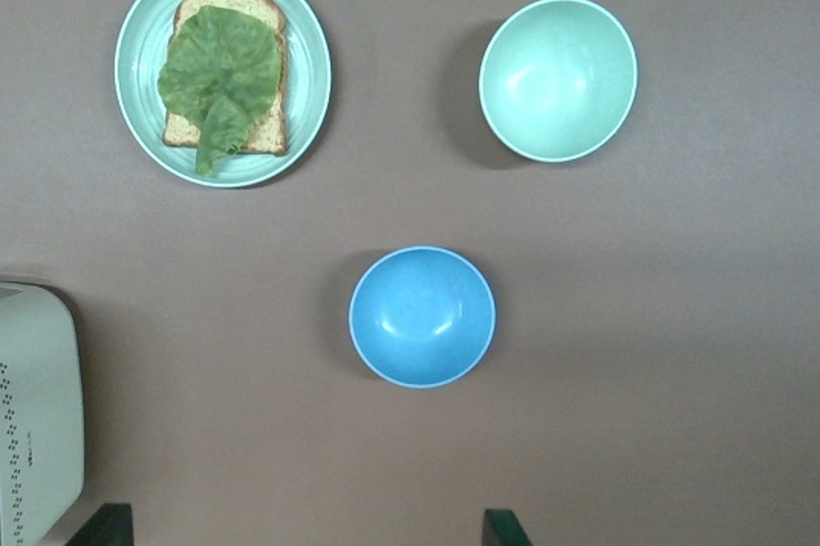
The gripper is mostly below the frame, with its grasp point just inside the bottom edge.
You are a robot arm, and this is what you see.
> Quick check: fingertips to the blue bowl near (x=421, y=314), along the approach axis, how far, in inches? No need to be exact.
Around 17 in forward.
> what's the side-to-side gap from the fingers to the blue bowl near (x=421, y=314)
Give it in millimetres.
I'd say 86 mm right.
